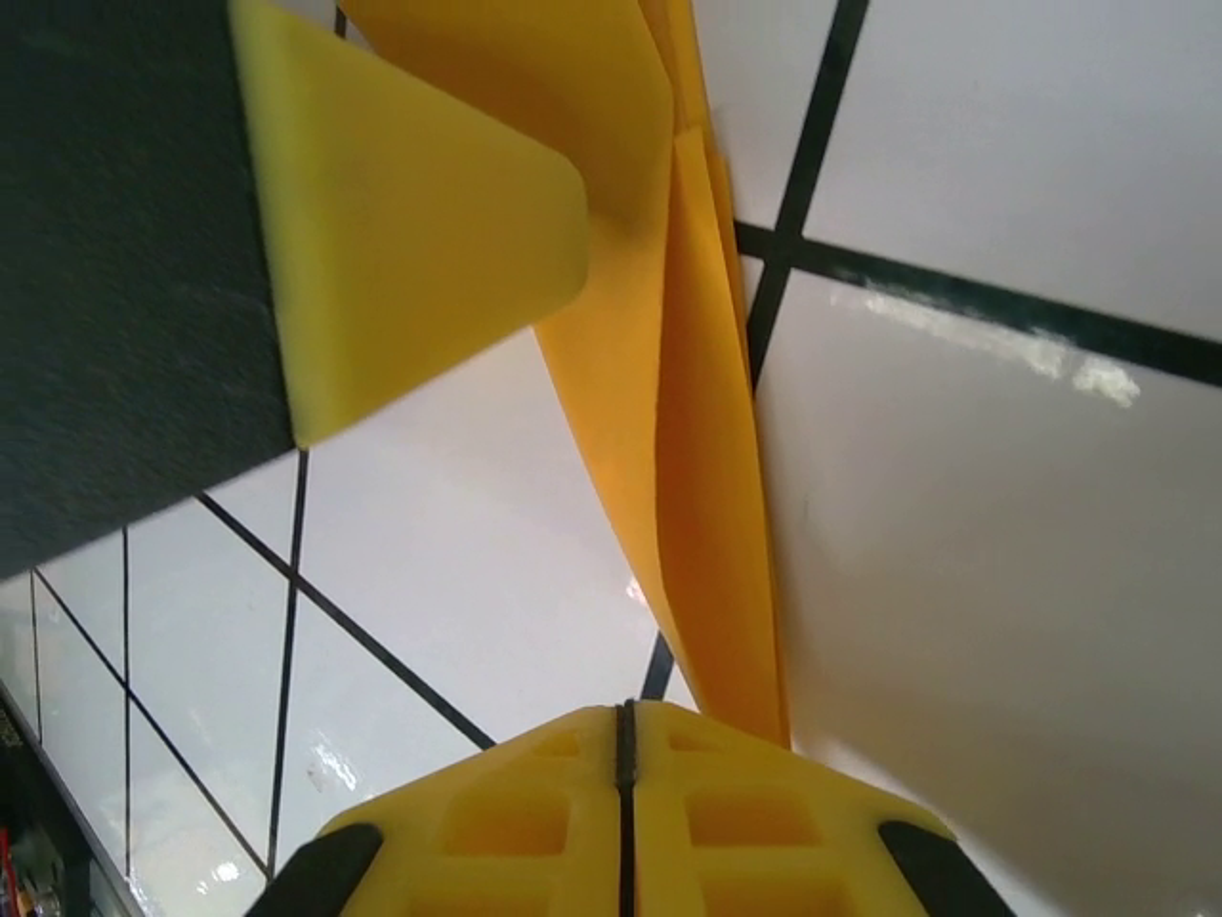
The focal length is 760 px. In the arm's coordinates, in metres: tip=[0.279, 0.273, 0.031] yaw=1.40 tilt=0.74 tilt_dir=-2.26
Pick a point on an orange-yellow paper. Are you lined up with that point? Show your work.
Orange-yellow paper: at (596, 81)
Spot straight below the gripper: (697, 700)
Error right in the image: about -0.013 m
Error up in the image: about 0.085 m
Image right, in the arm's axes = (cos(yaw), sin(yaw)) = (cos(1.40), sin(1.40)) = (0.170, 0.985)
Image up, in the arm's axes = (-sin(yaw), cos(yaw)) = (-0.985, 0.170)
Move = error right * image right + error up * image up = -0.013 * (0.170, 0.985) + 0.085 * (-0.985, 0.170) = (-0.086, 0.002) m
Goal = tip + move = (0.279, 0.273) + (-0.086, 0.002) = (0.193, 0.275) m
Length of the move = sqrt((-0.086)^2 + 0.002^2) = 0.086 m
Lined up (within 0.02 m)? 0.086 >= 0.02, so no
